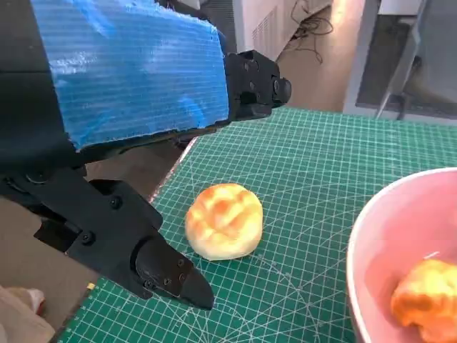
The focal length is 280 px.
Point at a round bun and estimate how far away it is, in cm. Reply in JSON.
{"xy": [225, 221], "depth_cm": 25.7}
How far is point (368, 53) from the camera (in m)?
1.25
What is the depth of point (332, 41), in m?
2.33
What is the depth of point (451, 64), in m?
0.84
